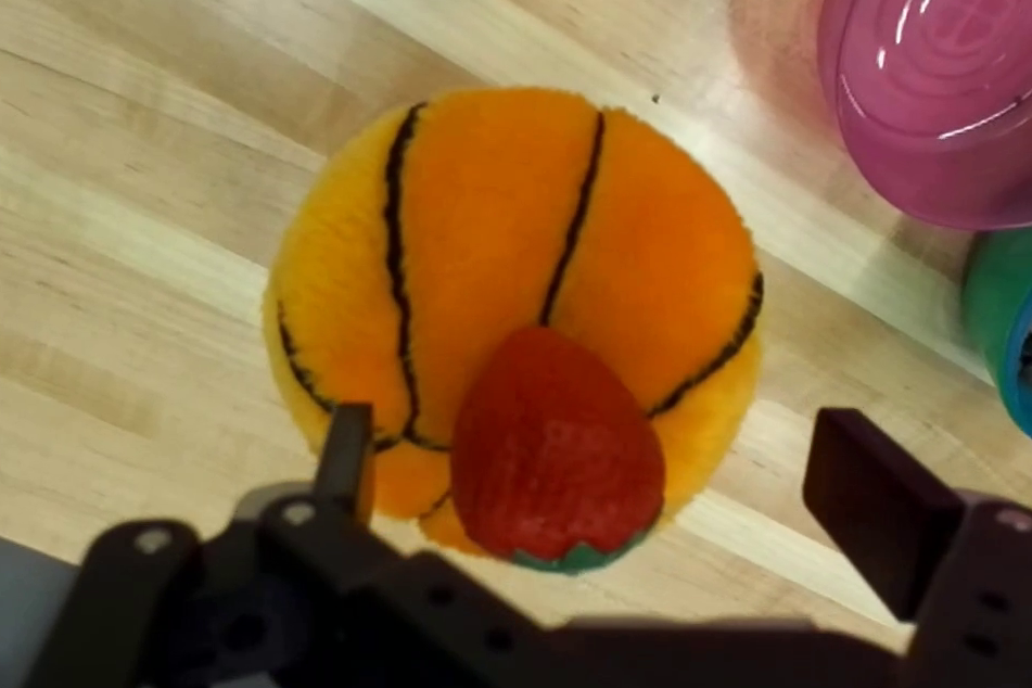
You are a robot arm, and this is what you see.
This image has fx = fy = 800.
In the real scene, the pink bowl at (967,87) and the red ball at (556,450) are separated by nine inches, point to point.
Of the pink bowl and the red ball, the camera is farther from the pink bowl.
